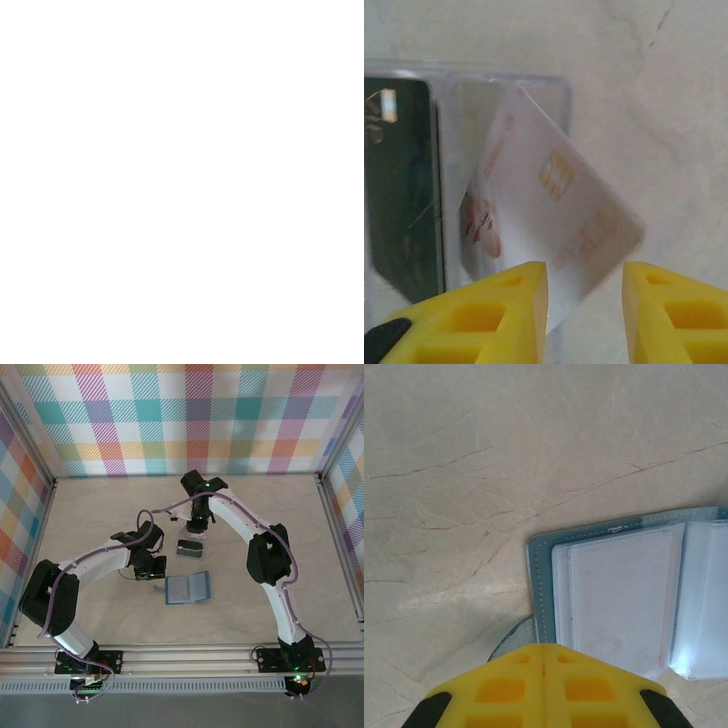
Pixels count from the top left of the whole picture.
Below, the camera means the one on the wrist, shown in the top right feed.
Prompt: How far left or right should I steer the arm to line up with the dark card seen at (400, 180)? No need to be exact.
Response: That's 8 centimetres left.

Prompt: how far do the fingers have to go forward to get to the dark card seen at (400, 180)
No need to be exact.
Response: 6 centimetres.

